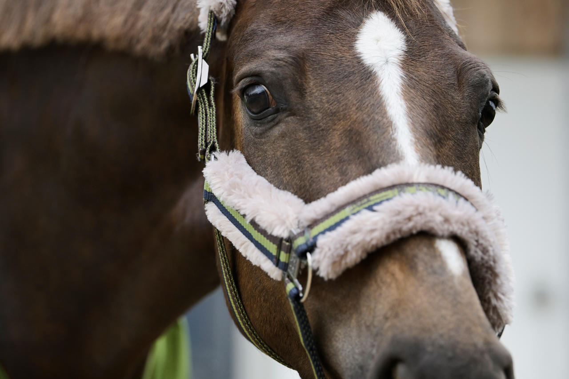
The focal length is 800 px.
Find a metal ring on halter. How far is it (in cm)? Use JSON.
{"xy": [309, 277], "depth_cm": 75.2}
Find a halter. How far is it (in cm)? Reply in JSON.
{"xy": [337, 222], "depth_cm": 73.9}
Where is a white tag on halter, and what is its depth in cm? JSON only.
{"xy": [201, 69], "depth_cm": 91.4}
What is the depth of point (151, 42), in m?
1.02
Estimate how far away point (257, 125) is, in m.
0.84
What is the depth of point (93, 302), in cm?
112.2
